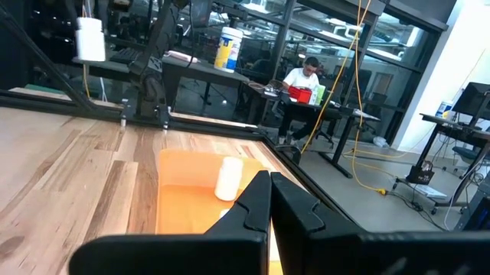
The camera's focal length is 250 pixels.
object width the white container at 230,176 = 1.5 inches.
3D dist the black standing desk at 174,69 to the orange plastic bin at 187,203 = 37.5 inches.
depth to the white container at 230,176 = 17.3 inches.
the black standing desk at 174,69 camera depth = 47.7 inches.
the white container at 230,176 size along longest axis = 3.2 inches.
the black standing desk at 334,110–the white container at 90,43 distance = 111.9 inches.
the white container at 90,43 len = 2.8 inches.
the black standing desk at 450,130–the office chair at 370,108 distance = 66.3 inches.
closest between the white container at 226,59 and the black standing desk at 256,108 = The white container.
